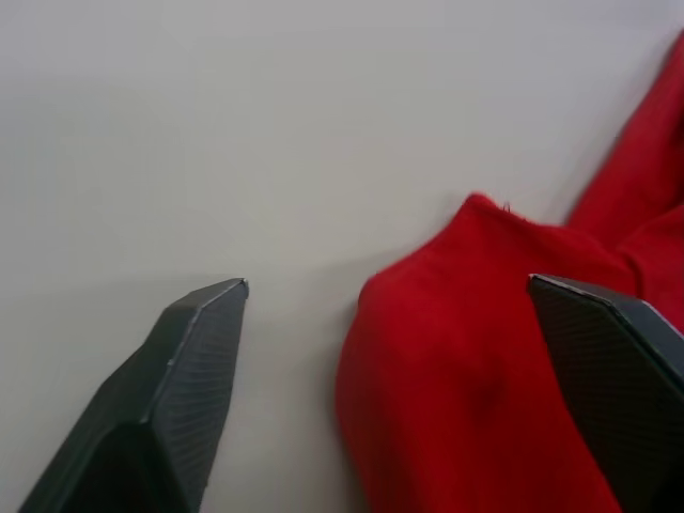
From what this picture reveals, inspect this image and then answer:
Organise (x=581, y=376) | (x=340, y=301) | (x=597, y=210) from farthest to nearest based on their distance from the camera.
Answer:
(x=597, y=210), (x=340, y=301), (x=581, y=376)

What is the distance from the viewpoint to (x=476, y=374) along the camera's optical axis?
0.10 meters

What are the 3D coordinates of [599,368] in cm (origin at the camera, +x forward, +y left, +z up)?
(7.2, -4.4, -1.9)

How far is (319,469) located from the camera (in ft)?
0.29

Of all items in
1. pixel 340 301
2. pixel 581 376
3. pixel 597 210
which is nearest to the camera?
pixel 581 376

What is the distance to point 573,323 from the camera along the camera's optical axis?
0.08 m

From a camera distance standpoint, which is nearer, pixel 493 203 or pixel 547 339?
pixel 547 339

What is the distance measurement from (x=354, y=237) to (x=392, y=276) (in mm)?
17

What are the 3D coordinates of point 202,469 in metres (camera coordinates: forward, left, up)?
(0.067, 0.022, -0.034)

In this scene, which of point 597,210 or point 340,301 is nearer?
point 340,301

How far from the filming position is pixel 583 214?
15.6 cm

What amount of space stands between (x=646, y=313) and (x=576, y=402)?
0.071 feet

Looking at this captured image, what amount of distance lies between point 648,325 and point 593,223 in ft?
0.32

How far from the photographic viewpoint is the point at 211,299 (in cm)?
7.8

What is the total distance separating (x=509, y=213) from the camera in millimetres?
135

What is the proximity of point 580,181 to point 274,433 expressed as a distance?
0.15m

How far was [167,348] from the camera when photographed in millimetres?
64

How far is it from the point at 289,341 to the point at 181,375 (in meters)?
0.04

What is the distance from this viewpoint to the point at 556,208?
0.15m

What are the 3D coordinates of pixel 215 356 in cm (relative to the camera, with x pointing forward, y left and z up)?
(7.7, 2.3, -1.8)

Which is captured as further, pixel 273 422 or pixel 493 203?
pixel 493 203

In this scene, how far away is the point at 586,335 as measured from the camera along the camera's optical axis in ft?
0.25
